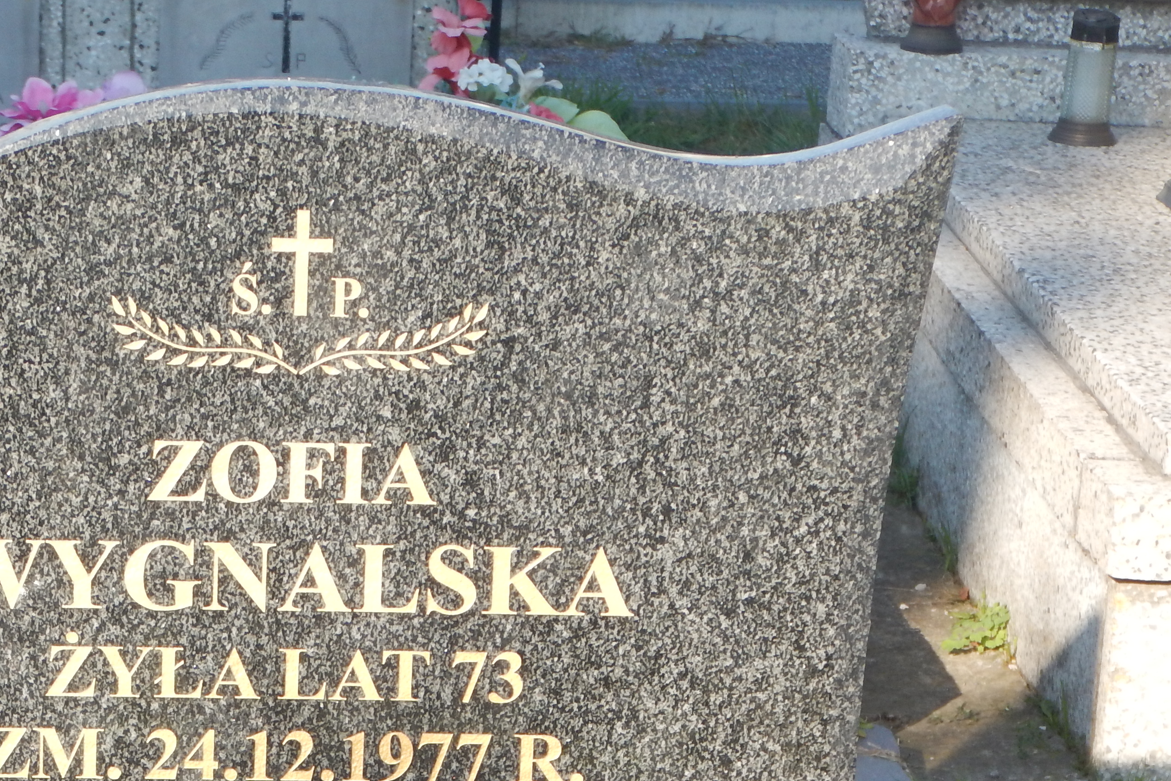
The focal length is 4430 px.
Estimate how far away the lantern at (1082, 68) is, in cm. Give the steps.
Endpoints: (1087, 7), (1082, 147)
Real span ≈ 20.3 cm
Apparent span = √((1087 − 1082)² + (147 − 7)²) = 140 px
Depth = focal length × real span ÷ apparent span = 4430 × 20.3 ÷ 140 = 642.4 cm
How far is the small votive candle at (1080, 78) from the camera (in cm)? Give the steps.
Endpoints: (1087, 7), (1082, 147)
Real span ≈ 20.3 cm
Apparent span = √((1087 − 1082)² + (147 − 7)²) = 140 px
Depth = focal length × real span ÷ apparent span = 4430 × 20.3 ÷ 140 = 642.4 cm
